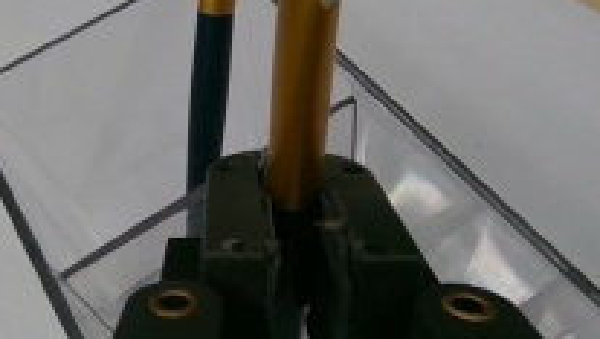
Verify: the brush at pixel [297, 85] has smaller depth from the camera than the spot at pixel [589, 178]. Reply YES or NO.
Answer: YES
What is the Euclidean distance between the spot at pixel [540, 134] and the brush at pixel [297, 85]? No need to be exact.
Answer: 16 centimetres
The spot at pixel [134, 65] or the spot at pixel [540, 134]: which one is nearer the camera?
Answer: the spot at pixel [134, 65]
depth check: the spot at pixel [300, 265] beyond the spot at pixel [415, 1]? Reply YES or NO.
Answer: NO
Tell which is farther away: the spot at pixel [62, 215] or the spot at pixel [288, 195].
Answer: the spot at pixel [62, 215]
how far is it the spot at pixel [134, 65] to the spot at pixel [62, 215]
No need to be exact.
Answer: 10 centimetres
